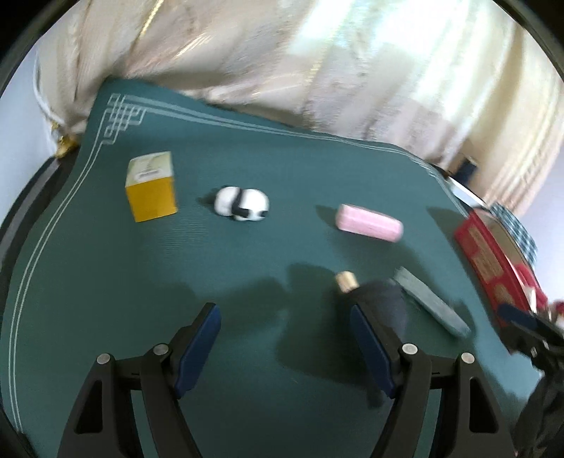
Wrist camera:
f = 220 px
Estimate the distance that separates the point at (326, 208) and the green mat seen at (106, 282). If something is missing from the image, reply "unknown".
approx. 23.4 centimeters
I want to know how far the point at (256, 69) is from the camera.
approx. 26.5 centimeters
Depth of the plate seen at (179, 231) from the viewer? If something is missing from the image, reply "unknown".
unknown
What distance is the point at (215, 155) from the camera at?
approx. 26.9 centimeters
